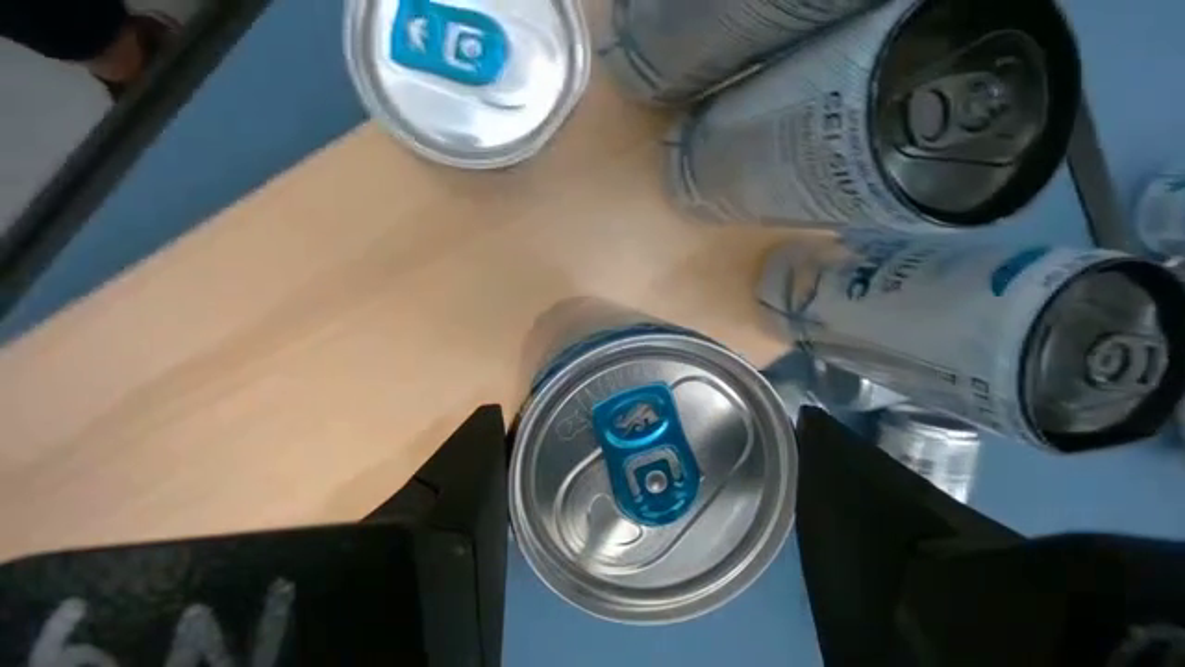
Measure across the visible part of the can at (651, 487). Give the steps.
True size ~ 5.1 cm
Edges: (628, 621), (679, 329)
Size in the image = sqrt((679 - 628)**2 + (621 - 329)**2) = 296 px
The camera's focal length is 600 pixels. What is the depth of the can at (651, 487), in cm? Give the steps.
Distance from the camera = focal length * true size / size in the image = 600 * 5.1 / 296 = 10.3 cm
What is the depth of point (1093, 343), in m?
0.148
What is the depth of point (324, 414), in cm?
26.4
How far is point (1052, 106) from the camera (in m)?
0.135
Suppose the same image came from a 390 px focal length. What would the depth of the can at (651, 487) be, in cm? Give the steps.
Distance from the camera = focal length * true size / size in the image = 390 * 5.1 / 296 = 6.7 cm
